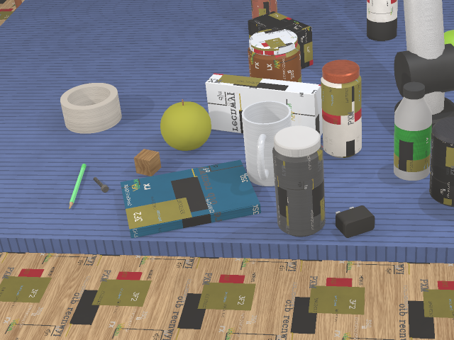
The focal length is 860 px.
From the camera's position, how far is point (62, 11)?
200.3cm

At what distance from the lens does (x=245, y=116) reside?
4.212 ft

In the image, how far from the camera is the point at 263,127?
124.1 centimetres

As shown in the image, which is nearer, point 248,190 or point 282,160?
point 282,160

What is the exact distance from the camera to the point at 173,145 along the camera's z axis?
1381 millimetres

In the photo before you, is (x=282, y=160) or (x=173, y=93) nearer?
(x=282, y=160)

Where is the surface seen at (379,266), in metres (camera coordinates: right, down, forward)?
(0.453, 0.287, 2.536)

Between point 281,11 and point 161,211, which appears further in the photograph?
point 281,11

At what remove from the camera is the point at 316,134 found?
1.13m

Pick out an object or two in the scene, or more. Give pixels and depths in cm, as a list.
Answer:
- box [253,90]: 138.4 cm
- book [189,198]: 125.8 cm

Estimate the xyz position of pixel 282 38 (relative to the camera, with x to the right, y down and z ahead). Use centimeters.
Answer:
(9.3, -22.0, 143.4)

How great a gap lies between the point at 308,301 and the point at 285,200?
1.33 metres

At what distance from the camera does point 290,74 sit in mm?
1436

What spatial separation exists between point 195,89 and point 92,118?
220 millimetres

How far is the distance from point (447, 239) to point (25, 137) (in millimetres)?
750

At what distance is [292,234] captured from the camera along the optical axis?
1175mm

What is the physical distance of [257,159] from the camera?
1235 mm

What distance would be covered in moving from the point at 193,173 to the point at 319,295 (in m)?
1.23
